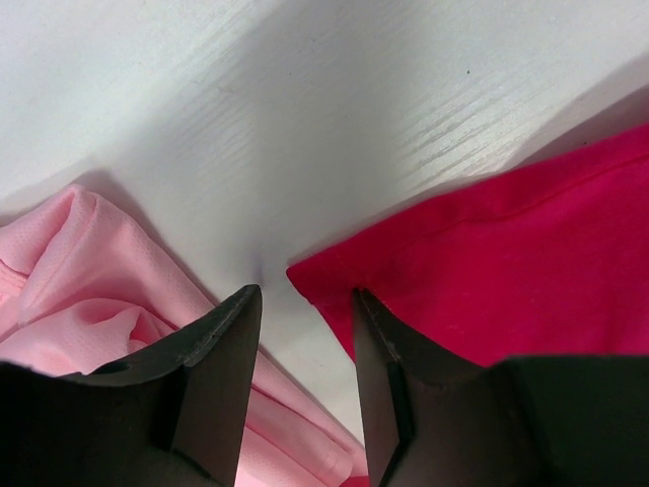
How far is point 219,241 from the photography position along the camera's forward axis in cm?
14.5

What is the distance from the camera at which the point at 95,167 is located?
133 millimetres

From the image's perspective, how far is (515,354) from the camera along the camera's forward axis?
0.156 meters

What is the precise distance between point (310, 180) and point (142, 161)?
56 mm

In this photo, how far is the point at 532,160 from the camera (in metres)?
0.120

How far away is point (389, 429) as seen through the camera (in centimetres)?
7.7

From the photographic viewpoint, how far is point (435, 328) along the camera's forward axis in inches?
5.92

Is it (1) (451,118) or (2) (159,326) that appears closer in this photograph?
(1) (451,118)

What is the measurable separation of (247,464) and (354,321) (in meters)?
0.075

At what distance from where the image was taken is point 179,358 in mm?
82

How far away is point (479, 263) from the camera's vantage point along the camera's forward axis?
5.29 inches

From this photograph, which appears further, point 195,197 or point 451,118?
point 195,197

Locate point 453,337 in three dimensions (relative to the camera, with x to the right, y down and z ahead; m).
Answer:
(0.051, 0.033, 0.152)

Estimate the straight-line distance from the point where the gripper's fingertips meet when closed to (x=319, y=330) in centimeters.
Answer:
2.3

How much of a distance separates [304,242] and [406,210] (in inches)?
1.46

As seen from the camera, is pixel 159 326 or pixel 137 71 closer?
pixel 137 71

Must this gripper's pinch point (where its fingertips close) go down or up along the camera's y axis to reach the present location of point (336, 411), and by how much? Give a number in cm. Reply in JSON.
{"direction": "down", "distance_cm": 6.1}

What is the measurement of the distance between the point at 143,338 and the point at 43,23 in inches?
4.11

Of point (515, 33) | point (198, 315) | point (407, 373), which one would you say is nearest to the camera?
point (407, 373)

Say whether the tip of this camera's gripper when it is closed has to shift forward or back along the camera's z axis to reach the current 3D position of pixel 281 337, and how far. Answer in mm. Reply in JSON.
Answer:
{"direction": "forward", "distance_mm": 19}

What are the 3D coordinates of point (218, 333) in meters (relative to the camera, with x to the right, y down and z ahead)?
(-0.026, 0.021, 0.100)

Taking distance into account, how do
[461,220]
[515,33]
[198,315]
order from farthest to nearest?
[198,315] > [461,220] > [515,33]

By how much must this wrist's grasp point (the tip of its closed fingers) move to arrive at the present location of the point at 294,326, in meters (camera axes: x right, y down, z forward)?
(-0.005, 0.014, 0.015)

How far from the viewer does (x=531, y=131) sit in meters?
0.115

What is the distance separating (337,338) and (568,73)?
0.392 feet

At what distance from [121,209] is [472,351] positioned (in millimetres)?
142

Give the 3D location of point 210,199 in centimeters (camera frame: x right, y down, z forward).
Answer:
(-3.8, -1.8, 13.6)
